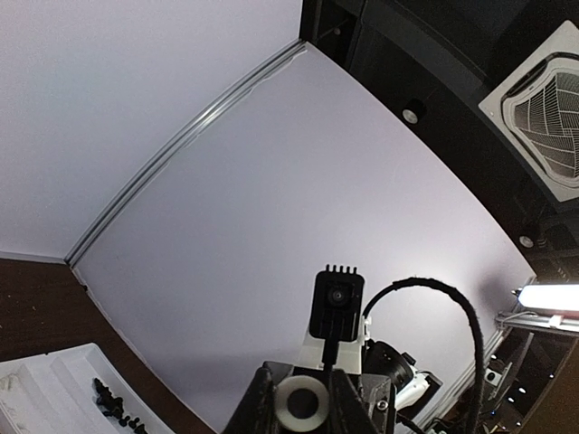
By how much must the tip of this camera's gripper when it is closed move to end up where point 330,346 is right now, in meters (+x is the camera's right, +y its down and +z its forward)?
(0.023, 0.034, 0.114)

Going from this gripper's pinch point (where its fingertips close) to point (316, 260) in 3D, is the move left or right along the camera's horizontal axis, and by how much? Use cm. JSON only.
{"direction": "right", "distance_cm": 4.4}

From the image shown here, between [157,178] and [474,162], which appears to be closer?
[157,178]

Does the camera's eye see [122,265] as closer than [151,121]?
No

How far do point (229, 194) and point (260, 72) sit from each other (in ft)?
1.246

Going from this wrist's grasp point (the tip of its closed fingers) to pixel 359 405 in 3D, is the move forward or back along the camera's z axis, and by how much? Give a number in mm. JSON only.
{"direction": "back", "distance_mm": 23}

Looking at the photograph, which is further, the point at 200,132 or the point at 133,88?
the point at 200,132

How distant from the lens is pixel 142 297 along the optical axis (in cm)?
71.2

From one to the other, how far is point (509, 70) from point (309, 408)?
247.9 centimetres

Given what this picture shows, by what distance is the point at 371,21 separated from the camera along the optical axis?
2.199 metres

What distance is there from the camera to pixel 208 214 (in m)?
0.757

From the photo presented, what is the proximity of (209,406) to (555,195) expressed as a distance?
256.6 cm

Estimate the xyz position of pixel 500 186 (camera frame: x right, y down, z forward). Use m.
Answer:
(2.004, -0.385, 2.541)

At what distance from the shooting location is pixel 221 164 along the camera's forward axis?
783 mm

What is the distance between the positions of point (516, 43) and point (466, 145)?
1.152 metres

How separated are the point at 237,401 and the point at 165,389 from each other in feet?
0.607

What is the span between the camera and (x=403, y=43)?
84.80 inches

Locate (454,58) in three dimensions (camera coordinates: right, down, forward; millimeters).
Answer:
(1193, -1274, 1872)

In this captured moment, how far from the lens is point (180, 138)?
770 mm

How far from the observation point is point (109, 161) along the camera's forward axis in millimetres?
606

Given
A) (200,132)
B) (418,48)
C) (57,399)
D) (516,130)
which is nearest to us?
(57,399)

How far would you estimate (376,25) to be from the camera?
86.51 inches

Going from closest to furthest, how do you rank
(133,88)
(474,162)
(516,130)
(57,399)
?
(57,399) < (133,88) < (516,130) < (474,162)

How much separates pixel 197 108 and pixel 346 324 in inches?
29.14

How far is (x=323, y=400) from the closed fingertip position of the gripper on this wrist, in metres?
0.011

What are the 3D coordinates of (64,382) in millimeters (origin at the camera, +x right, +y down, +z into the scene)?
(-381, 257, 352)

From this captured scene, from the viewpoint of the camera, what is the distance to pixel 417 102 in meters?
2.489
